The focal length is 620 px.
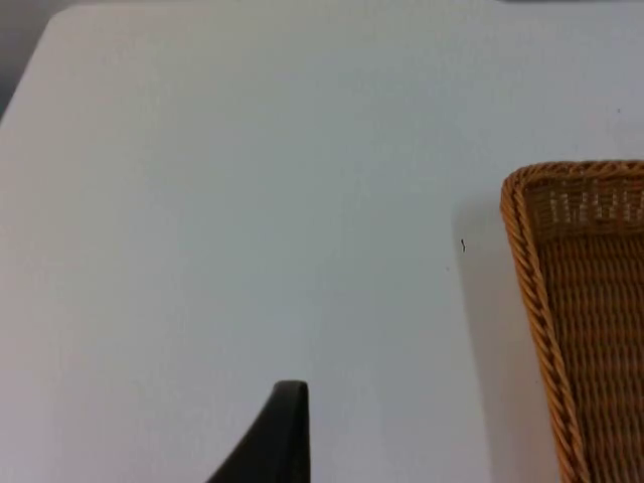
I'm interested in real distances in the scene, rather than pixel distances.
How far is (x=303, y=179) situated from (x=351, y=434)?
23.0 centimetres

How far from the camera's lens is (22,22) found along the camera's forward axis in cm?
72.7

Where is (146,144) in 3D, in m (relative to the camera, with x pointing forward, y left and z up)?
(0.567, 0.164, 0.099)

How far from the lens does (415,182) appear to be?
0.53m

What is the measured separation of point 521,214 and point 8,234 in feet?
1.30

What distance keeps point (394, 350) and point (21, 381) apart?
256mm

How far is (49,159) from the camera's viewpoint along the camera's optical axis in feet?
1.82

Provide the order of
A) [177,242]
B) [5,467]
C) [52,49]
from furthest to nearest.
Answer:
1. [52,49]
2. [177,242]
3. [5,467]

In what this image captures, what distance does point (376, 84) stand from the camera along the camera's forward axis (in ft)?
2.03

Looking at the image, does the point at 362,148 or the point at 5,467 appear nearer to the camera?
the point at 5,467

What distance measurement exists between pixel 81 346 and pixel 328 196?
225mm

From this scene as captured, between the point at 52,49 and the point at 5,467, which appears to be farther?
the point at 52,49

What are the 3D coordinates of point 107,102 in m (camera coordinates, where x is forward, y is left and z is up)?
(0.605, 0.213, 0.146)

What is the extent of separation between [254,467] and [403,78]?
1.827 feet

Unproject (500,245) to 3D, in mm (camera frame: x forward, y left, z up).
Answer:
(491, -138, 6)

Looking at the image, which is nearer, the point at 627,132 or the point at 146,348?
the point at 146,348

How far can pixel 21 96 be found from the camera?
2.009 ft

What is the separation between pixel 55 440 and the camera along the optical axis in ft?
1.30

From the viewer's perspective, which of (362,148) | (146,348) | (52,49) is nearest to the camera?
(146,348)

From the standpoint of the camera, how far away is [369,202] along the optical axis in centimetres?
51.9

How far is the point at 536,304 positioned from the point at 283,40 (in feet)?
1.39

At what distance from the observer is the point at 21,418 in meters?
0.41

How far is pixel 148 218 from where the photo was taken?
51.1 centimetres
